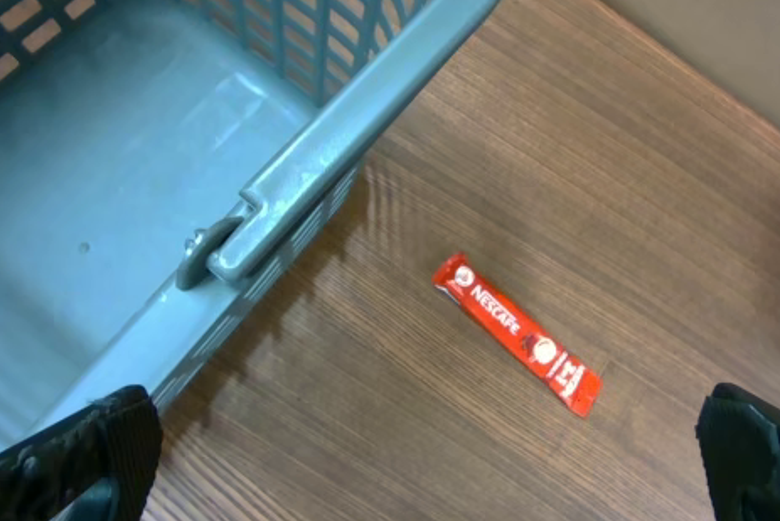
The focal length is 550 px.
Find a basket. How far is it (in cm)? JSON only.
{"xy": [159, 68], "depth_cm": 41.7}
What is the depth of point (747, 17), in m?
0.453
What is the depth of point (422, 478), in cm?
39.3
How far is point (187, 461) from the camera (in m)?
0.374
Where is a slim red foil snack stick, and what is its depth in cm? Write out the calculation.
Pixel: (571, 380)
Endpoints: (444, 265), (594, 401)
Size in pixels = sqrt((594 - 444)^2 + (401 - 265)^2) = 202 px
Physical size ≈ 15.6 cm
Distance = focal length * physical size / size in pixels = 550 * 15.6 / 202 = 42.5 cm
